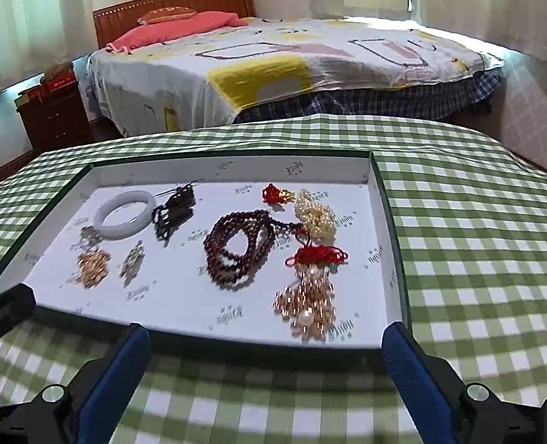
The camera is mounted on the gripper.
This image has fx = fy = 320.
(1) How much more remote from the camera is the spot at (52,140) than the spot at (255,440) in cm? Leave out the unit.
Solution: 159.8
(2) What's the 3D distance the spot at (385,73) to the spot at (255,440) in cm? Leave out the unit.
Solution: 85.0
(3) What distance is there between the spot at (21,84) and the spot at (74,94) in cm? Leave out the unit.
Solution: 56.5
